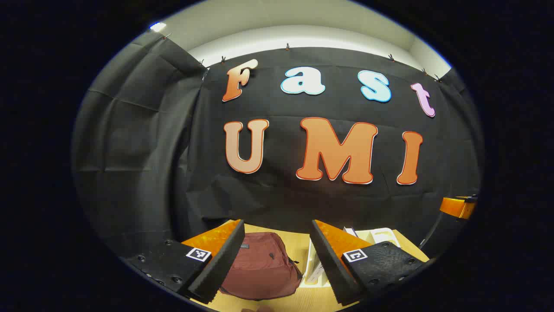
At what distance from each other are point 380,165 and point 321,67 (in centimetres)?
64.7

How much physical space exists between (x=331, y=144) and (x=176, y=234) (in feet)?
3.511

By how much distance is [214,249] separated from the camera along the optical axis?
73 millimetres

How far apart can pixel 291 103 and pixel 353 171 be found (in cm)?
47.2

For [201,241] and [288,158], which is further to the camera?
[288,158]

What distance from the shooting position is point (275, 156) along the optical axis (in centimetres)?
65.7

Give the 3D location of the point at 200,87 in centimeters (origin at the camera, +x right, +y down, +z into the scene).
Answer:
(-59.9, -63.6, 83.5)

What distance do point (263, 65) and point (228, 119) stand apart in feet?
1.502

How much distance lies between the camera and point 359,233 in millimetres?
392

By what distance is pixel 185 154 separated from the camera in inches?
30.24

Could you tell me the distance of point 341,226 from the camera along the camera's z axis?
2.054 feet

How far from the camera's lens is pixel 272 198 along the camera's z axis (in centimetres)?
69.9

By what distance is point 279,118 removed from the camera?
0.644 m

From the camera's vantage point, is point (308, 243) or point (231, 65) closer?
point (308, 243)

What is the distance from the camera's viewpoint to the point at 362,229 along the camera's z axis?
596mm

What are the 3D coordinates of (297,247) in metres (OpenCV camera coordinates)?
(0.108, 0.512, 0.557)

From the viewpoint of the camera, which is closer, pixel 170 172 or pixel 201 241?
pixel 201 241
